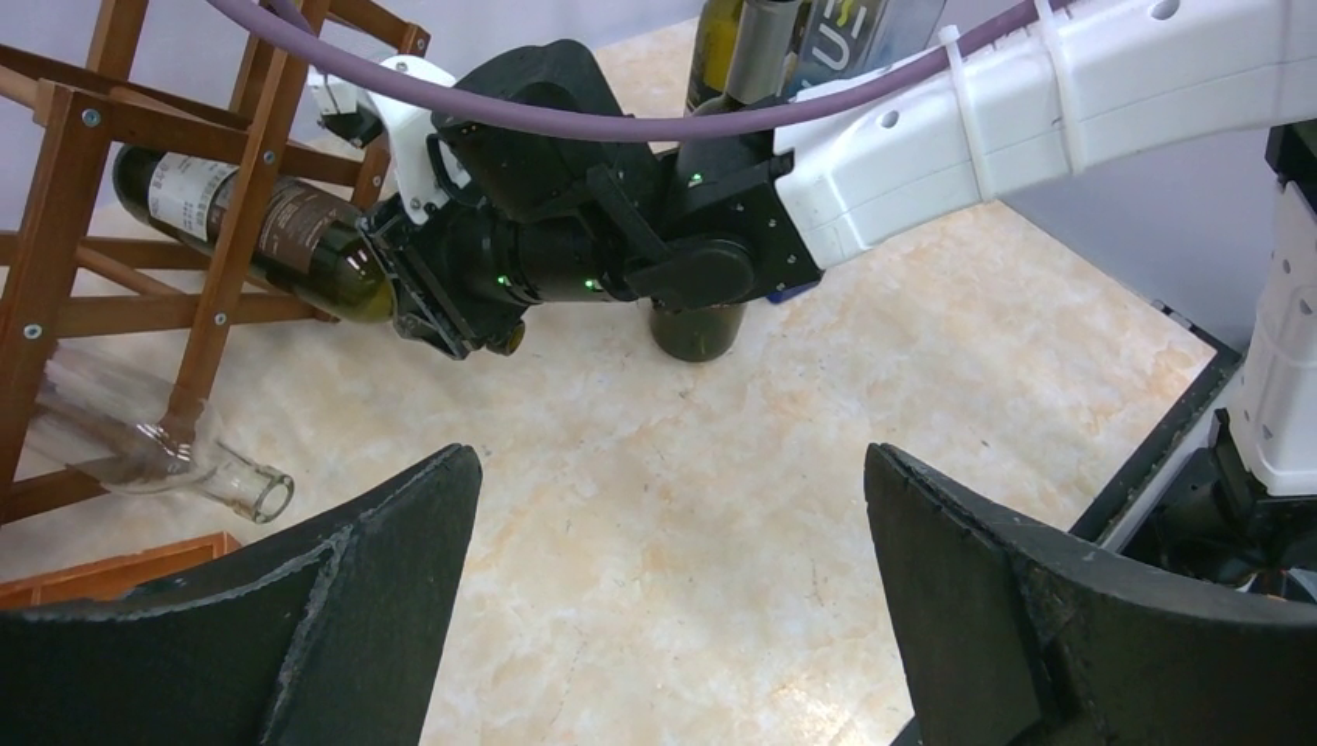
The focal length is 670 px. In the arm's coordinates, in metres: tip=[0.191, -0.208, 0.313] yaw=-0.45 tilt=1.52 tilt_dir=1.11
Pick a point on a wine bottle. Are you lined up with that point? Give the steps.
Wine bottle: at (312, 260)
Where the gripper would land, going straight down: (613, 719)
Offset right in the image ≈ -0.206 m
Offset up in the image ≈ 0.236 m
Image right, in the arm's axes = (cos(yaw), sin(yaw)) = (cos(-0.45), sin(-0.45)) = (0.900, -0.435)
Image up, in the arm's axes = (-sin(yaw), cos(yaw)) = (0.435, 0.900)
Move = offset right · image right + offset up · image up = -0.206 · (0.900, -0.435) + 0.236 · (0.435, 0.900) = (-0.083, 0.302) m
New position = tip + move = (0.191, -0.208) + (-0.083, 0.302) = (0.108, 0.094) m
Length of the move = √((-0.083)² + 0.302²) = 0.313 m
Lined up (within 0.02 m)? 0.313 ≥ 0.02, so no
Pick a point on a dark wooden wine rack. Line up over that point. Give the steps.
Dark wooden wine rack: at (93, 109)
Where the gripper would land, going straight down: (613, 719)
Offset right in the image ≈ -0.255 m
Offset up in the image ≈ 0.201 m
Image right, in the arm's axes = (cos(yaw), sin(yaw)) = (cos(-0.45), sin(-0.45)) = (0.900, -0.435)
Image up, in the arm's axes = (-sin(yaw), cos(yaw)) = (0.435, 0.900)
Move = offset right · image right + offset up · image up = -0.255 · (0.900, -0.435) + 0.201 · (0.435, 0.900) = (-0.142, 0.292) m
New position = tip + move = (0.191, -0.208) + (-0.142, 0.292) = (0.049, 0.084) m
Length of the move = √((-0.142)² + 0.292²) = 0.325 m
Lined up to begin with (within 0.02 m)? 0.325 ≥ 0.02, so no
